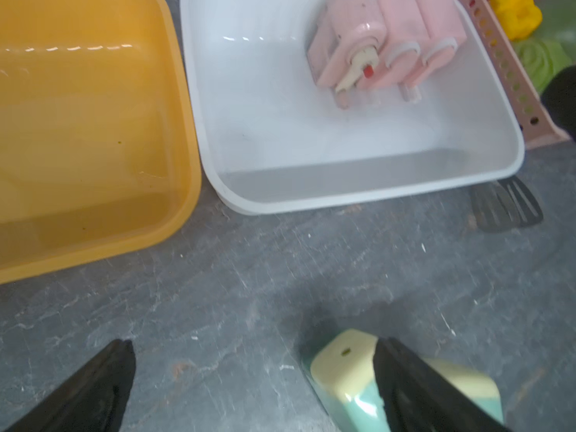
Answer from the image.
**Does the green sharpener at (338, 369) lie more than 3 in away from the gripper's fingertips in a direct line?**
yep

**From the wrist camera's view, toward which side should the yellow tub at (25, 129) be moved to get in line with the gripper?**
right

